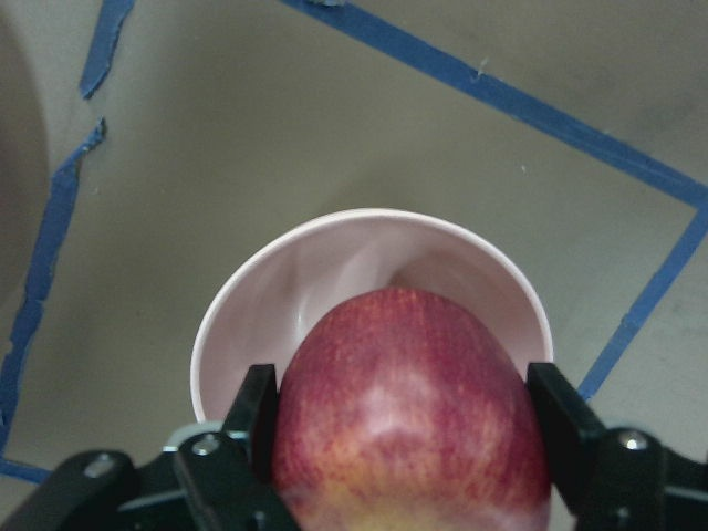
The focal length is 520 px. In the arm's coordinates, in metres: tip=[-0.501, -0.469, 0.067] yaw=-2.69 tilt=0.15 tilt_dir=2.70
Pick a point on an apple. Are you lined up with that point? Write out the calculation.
Apple: at (406, 428)
Going straight down, the gripper lands at: (400, 389)
Error right in the picture: about -0.006 m
Error up in the picture: about 0.018 m (as if seen from straight overhead; perspective puts the point's pixel below the landing spot)
Picture right, in the arm's axes = (cos(yaw), sin(yaw)) = (cos(-2.69), sin(-2.69)) = (-0.900, -0.436)
Picture up, in the arm's axes = (-sin(yaw), cos(yaw)) = (0.436, -0.900)
Move = error right * picture right + error up * picture up = -0.006 * (-0.900, -0.436) + 0.018 * (0.436, -0.900) = (0.013, -0.014) m
Target = tip + move = (-0.501, -0.469) + (0.013, -0.014) = (-0.488, -0.483) m
Distance to move = sqrt(0.013^2 + (-0.014)^2) = 0.019 m
Lined up (within 0.02 m)? 0.019 < 0.02, so yes
